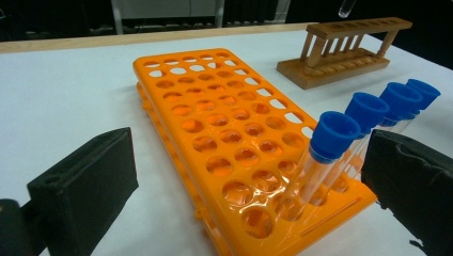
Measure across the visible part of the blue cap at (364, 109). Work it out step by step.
Actual size ≈ 1.7 cm
Edges: (352, 97), (379, 123)
Size in the image = √((379 − 352)² + (123 − 97)²) = 37 px
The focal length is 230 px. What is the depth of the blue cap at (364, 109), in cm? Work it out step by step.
Depth = focal length × actual size ÷ size in the image = 230 × 1.7 ÷ 37 = 10.6 cm
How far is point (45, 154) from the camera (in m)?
0.21
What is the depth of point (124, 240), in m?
0.16
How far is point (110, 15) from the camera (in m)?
1.92
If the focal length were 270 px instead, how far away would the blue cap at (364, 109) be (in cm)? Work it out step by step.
Depth = focal length × actual size ÷ size in the image = 270 × 1.7 ÷ 37 = 12.4 cm
